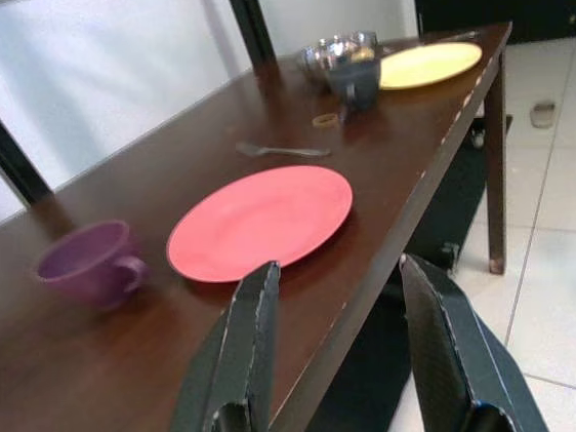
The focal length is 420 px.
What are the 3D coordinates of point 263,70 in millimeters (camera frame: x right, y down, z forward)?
(-60, -377, 1083)

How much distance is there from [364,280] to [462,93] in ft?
1.28

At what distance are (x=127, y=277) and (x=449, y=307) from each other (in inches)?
14.45

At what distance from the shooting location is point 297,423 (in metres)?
0.28

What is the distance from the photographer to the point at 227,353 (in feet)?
0.24

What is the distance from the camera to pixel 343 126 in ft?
2.04

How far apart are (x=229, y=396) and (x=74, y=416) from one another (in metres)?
0.31

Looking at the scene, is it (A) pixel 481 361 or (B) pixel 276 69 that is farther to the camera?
(B) pixel 276 69

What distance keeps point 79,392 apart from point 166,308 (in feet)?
0.30

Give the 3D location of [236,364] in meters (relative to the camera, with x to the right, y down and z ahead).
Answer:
(-0.009, 0.025, 0.071)

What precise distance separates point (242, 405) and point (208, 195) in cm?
50.7

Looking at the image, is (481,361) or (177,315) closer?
(481,361)

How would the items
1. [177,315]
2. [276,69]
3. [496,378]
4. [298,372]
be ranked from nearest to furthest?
[496,378], [298,372], [177,315], [276,69]

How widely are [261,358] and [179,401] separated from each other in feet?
0.05

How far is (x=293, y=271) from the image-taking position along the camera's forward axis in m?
0.37

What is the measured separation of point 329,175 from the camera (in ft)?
1.57

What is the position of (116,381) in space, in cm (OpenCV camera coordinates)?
(-13.3, 12.8, 32.9)

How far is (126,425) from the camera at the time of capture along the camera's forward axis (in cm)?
28.9

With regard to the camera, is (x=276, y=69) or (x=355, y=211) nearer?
(x=355, y=211)

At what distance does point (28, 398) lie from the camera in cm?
34.5

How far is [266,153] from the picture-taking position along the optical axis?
62.3 centimetres

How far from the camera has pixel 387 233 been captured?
0.38 meters

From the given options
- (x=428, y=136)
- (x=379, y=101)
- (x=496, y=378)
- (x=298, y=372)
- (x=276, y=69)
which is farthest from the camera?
(x=276, y=69)
